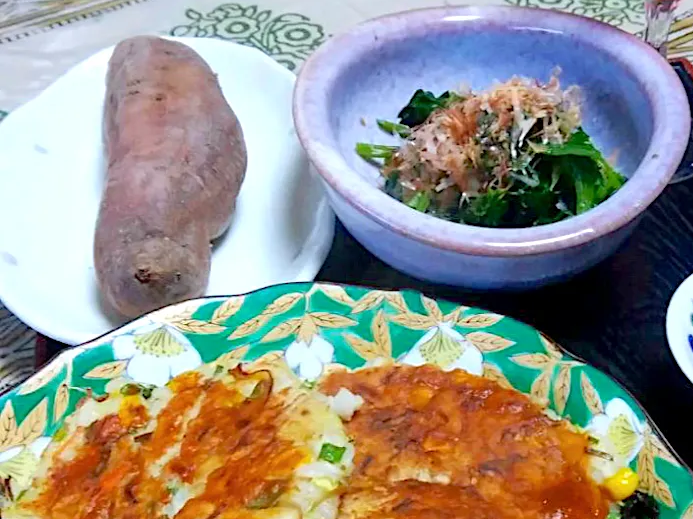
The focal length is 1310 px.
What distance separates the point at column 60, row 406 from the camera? 39.7 cm.
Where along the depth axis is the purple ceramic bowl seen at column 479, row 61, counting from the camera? 50.0 cm.
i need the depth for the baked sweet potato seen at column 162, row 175 44.2 cm.
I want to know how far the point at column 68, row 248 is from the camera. 45.7 cm.
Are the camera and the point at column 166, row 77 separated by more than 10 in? Yes.
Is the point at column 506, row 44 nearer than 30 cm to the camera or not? No.
